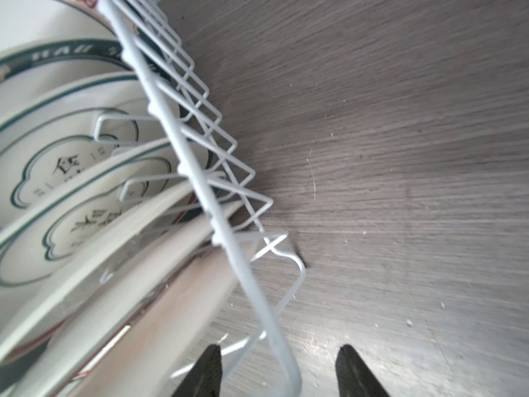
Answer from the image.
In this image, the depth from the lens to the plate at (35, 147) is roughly 123 millimeters.
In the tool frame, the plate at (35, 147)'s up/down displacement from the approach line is 63 millimeters up.
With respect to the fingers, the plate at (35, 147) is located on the left.
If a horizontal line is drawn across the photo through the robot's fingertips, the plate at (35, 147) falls above it.
